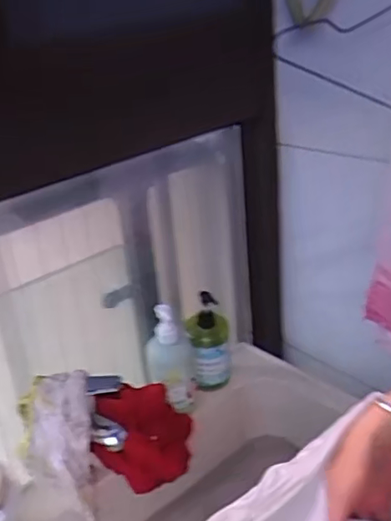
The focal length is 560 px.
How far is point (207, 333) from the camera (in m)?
0.896
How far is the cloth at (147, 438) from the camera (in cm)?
82.4
